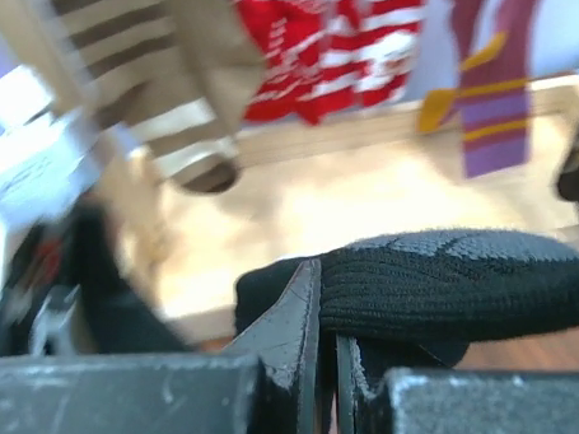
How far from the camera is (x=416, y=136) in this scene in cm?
63.6

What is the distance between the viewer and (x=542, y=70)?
2.359ft

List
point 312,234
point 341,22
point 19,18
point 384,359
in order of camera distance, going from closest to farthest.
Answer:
point 384,359
point 19,18
point 341,22
point 312,234

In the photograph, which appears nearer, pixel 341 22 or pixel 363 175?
pixel 341 22

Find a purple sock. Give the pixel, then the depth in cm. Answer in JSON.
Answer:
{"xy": [502, 24], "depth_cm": 44.8}

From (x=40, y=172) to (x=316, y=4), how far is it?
34.2cm

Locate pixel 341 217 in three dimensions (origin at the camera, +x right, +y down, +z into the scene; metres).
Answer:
(0.061, 0.000, 0.573)

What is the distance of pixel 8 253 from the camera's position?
208mm

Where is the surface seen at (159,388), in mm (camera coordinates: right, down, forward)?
(-8, 11, 34)

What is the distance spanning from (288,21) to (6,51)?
0.774ft

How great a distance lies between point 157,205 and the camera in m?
0.62

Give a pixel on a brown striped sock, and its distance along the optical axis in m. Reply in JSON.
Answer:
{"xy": [134, 24], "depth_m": 0.396}

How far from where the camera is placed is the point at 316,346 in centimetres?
7.8

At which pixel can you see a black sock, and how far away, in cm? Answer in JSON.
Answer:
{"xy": [476, 271], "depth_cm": 9.3}

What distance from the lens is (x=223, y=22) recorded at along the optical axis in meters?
0.41

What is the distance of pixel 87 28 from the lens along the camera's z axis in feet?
1.24

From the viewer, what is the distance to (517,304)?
3.25 inches

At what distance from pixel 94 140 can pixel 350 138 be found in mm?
447

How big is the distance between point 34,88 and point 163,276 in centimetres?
35.0

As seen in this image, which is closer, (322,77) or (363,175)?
(322,77)
